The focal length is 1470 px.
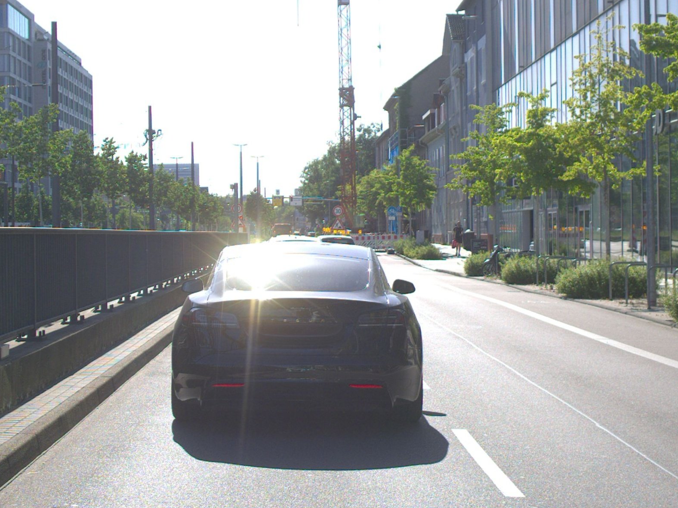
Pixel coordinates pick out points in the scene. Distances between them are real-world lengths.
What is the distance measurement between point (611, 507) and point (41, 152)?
4697 centimetres

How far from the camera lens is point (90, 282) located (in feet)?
52.1

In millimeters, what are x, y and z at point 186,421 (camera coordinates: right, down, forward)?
(-1143, 1249, 11021)

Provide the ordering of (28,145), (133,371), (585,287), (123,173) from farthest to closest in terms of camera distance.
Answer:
(123,173), (28,145), (585,287), (133,371)

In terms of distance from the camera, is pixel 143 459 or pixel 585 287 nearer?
pixel 143 459

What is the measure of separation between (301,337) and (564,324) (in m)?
15.1

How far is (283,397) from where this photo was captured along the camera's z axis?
10.4 m

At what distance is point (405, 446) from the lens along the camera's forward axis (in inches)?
417

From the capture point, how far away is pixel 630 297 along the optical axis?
34.0 metres

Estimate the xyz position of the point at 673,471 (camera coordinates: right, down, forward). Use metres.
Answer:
(2.19, 1.42, 9.72)

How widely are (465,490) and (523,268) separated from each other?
36198mm

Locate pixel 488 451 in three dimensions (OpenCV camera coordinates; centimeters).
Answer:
(106, 140, 1052)

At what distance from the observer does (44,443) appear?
973 centimetres

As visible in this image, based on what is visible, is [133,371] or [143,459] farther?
[133,371]

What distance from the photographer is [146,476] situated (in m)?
9.24

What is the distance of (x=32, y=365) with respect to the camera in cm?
1164

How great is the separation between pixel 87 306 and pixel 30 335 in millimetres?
3128

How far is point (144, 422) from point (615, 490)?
13.8 ft

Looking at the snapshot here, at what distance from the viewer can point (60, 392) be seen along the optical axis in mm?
12510

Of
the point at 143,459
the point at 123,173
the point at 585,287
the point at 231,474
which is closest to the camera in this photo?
the point at 231,474

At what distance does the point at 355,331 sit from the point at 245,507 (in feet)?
8.23

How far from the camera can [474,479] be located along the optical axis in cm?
924

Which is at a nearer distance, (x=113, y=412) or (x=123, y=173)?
(x=113, y=412)
